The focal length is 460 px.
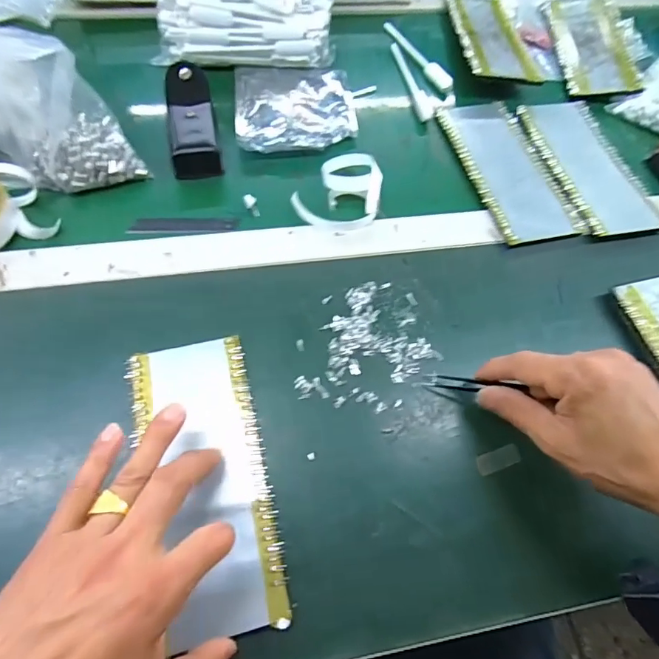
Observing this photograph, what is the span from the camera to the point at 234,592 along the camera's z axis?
29.0 centimetres

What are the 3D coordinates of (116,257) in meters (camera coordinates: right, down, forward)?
(-0.187, -0.063, 0.405)

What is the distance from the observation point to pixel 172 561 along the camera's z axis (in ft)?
0.766

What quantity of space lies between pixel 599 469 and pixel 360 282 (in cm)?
22.7

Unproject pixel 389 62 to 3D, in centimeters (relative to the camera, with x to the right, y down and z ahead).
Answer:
(7.3, -32.6, 56.4)

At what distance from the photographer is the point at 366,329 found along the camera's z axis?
0.390 meters

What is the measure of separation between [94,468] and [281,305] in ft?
0.618

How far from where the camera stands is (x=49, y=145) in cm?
42.2

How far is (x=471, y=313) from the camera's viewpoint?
0.405 meters

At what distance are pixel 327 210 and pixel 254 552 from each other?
0.300 m

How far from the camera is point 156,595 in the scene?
221mm

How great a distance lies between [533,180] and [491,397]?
0.267 meters

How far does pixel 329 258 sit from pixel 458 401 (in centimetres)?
16.9

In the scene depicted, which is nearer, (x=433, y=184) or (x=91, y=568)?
(x=91, y=568)

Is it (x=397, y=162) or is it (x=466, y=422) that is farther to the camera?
(x=397, y=162)

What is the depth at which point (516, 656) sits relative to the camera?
1.422 ft

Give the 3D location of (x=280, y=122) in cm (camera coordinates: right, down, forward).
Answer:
(-5.1, -21.4, 47.8)

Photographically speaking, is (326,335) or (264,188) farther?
(264,188)

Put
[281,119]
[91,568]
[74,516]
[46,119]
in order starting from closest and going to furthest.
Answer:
[91,568] → [74,516] → [46,119] → [281,119]

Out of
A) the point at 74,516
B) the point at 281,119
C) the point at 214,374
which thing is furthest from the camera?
the point at 281,119

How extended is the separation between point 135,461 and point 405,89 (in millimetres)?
490

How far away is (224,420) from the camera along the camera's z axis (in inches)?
13.59

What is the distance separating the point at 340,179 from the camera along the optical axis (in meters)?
0.456
